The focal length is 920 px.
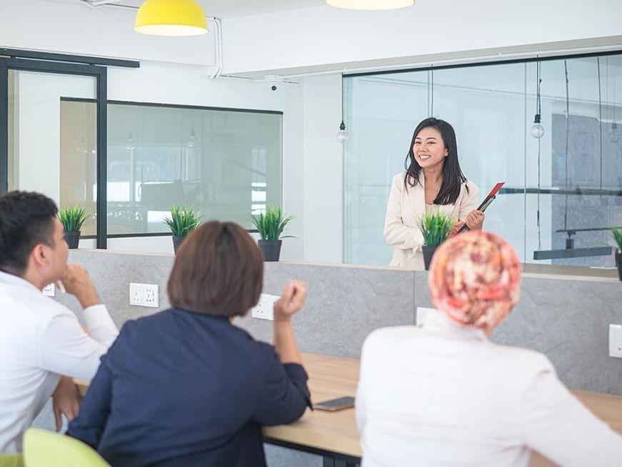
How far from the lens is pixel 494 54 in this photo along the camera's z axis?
6.53 m

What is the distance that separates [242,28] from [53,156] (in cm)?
187

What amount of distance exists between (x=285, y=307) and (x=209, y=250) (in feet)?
1.31

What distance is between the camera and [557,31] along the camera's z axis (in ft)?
19.6

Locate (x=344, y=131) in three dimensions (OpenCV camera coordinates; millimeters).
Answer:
(300, -912, 8174)

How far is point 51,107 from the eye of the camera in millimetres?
7009

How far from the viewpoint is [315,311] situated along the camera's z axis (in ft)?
10.8

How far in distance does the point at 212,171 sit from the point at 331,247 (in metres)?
1.28

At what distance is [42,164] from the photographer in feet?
23.0

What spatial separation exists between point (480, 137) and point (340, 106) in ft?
4.94

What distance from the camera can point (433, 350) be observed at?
1.70 metres

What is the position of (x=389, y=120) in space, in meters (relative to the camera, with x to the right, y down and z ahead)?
(0.67, -0.97, 7.86)

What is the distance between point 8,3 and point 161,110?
1670mm

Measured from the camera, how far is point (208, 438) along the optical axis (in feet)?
6.51

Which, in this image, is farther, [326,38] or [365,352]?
[326,38]

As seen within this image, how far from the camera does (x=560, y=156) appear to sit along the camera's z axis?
683 centimetres

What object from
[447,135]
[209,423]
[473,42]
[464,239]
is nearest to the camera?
[464,239]

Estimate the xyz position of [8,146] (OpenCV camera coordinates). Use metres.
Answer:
(-2.23, -0.64, 6.73)

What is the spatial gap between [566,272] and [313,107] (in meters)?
2.96

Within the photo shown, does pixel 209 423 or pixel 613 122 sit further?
pixel 613 122

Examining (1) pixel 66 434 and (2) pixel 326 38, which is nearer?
(1) pixel 66 434

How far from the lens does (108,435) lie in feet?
6.85

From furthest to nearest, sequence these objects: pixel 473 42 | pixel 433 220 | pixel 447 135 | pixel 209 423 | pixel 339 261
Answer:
1. pixel 339 261
2. pixel 473 42
3. pixel 447 135
4. pixel 433 220
5. pixel 209 423
